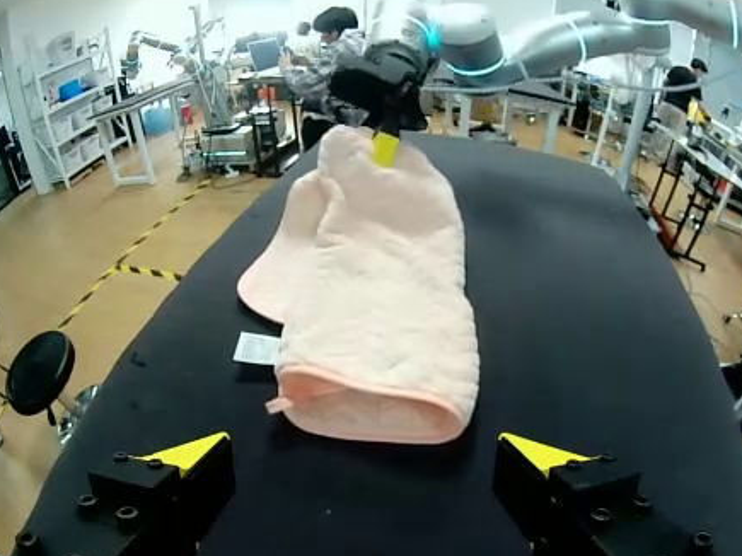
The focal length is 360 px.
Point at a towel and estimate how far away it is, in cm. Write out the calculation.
Pixel: (362, 268)
Opposite edges: (244, 302), (462, 276)
Apparent size = √((462 - 244)² + (302 - 276)²) = 220 px
Physical size ≈ 22.2 cm
Depth = focal length × physical size / apparent size = 360 × 22.2 / 220 = 36.3 cm
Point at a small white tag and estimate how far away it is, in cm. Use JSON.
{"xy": [255, 348], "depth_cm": 31.2}
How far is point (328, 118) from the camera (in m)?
1.93
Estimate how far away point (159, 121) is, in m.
3.55
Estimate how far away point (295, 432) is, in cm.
26.7
